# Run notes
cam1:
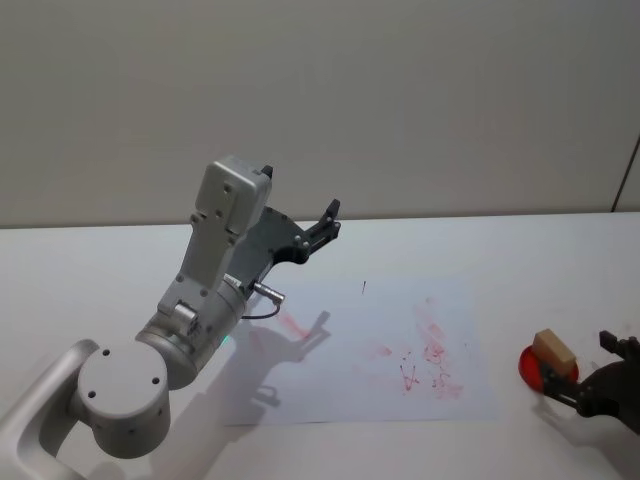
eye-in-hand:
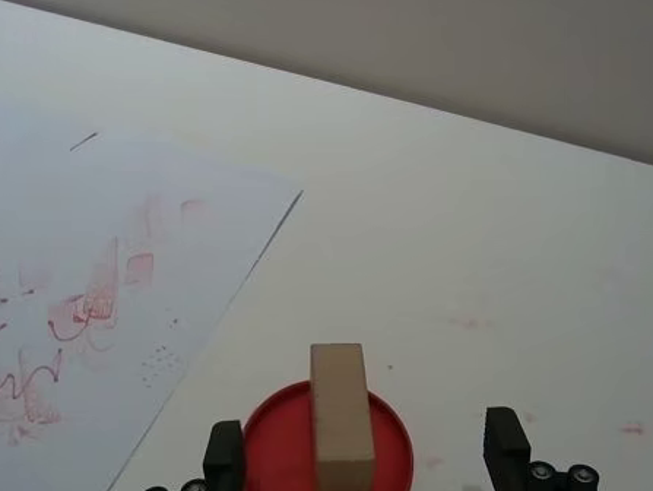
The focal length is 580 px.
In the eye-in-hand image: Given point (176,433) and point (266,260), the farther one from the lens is point (266,260).
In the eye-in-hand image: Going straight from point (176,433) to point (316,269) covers 0.099 metres.
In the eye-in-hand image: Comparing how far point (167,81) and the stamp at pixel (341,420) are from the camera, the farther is point (167,81).
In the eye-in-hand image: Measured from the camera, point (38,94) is 0.344 metres away.
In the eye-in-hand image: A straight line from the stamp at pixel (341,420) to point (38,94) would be 0.270 metres long.
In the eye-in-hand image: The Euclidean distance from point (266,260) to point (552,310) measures 0.141 metres.
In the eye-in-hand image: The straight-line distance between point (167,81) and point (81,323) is 0.167 metres.
